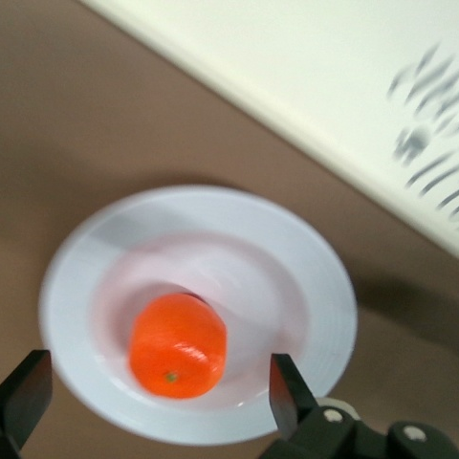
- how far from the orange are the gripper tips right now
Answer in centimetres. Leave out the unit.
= 7.4
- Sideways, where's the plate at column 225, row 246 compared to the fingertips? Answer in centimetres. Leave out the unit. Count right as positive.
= 3.8
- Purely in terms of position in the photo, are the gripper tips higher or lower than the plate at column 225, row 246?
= lower
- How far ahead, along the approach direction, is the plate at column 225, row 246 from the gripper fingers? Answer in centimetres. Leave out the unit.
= 10.0
